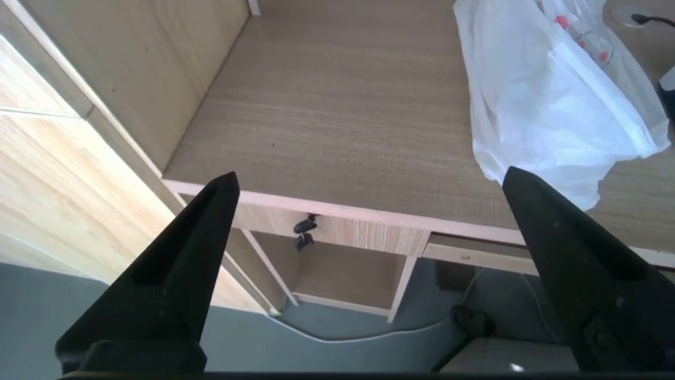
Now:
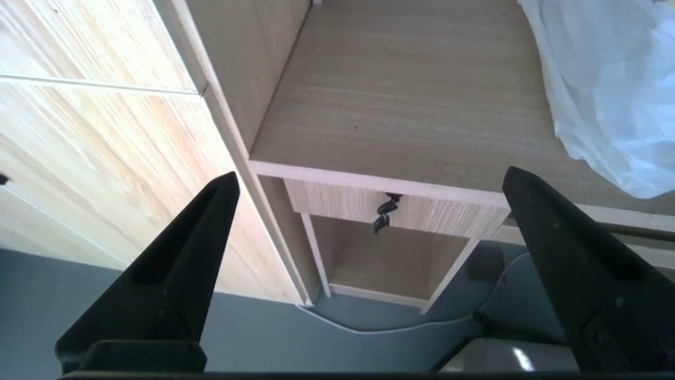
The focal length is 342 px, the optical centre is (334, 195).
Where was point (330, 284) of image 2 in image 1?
[294, 293]
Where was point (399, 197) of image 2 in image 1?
[315, 217]
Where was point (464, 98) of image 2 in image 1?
[389, 114]
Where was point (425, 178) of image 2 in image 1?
[335, 199]
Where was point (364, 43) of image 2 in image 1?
[297, 56]
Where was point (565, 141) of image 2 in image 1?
[480, 161]
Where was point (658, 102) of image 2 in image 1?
[548, 127]
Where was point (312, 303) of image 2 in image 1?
[279, 312]
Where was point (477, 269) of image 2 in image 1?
[446, 278]
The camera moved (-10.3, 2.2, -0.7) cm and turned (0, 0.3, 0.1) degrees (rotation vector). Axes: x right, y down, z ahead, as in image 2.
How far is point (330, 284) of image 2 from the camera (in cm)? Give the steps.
Match in image 1: (294, 293)
Lens distortion: small
Without the rotation = (294, 293) rotated by (0, -0.3, -0.1) degrees = (292, 293)
Shift in x = 292 - 330 = -38 px
Pixels from centre = 292 - 334 = -42 px
Depth = (focal length × move right - pixels from centre × move ahead) / shift = (342 × (-10.3) - (-42) × (-0.7)) / (-38) = (-3522.6 - 29.4) / (-38) = -3552 / (-38) = 93.5 cm
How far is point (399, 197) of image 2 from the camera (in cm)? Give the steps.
Match in image 1: (315, 217)
Lens distortion: small
Without the rotation = (315, 217) rotated by (0, -0.3, -0.1) degrees = (313, 217)
Shift in x = 313 - 399 = -86 px
Pixels from centre = 313 - 334 = -21 px
Depth = (focal length × move right - pixels from centre × move ahead) / shift = (342 × (-10.3) - (-21) × (-0.7)) / (-86) = (-3522.6 - 14.7) / (-86) = -3537.3 / (-86) = 41.1 cm
